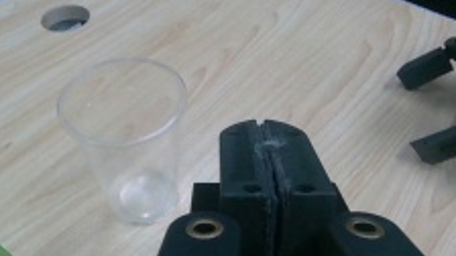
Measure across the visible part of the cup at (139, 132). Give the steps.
True size ≈ 10.2 cm
Edges: (100, 63), (178, 199)
Size in pixels = sqrt((178 - 100)^2 + (199 - 63)^2) = 157 px
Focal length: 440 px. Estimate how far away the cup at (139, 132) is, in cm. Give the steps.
Distance from the camera = focal length * true size / size in pixels = 440 * 10.2 / 157 = 28.6 cm
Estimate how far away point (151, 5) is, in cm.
47.7
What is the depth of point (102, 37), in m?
0.439
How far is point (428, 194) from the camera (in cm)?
31.5
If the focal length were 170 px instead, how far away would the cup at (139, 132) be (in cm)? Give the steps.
Distance from the camera = focal length * true size / size in pixels = 170 * 10.2 / 157 = 11.0 cm
